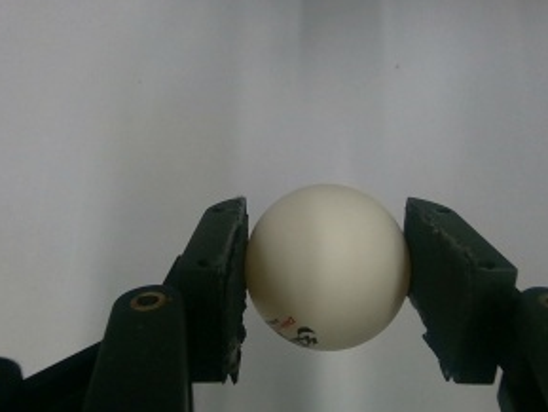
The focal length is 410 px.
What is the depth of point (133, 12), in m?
0.240
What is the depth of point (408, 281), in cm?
8.6
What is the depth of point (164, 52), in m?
0.230
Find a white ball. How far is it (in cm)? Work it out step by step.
Pixel: (327, 266)
Endpoints: (327, 185), (327, 348)
Apparent span = 348 − 185 = 163 px
Actual span ≈ 3.3 cm
Distance from the camera = focal length × actual span ÷ apparent span = 410 × 3.3 ÷ 163 = 8.3 cm
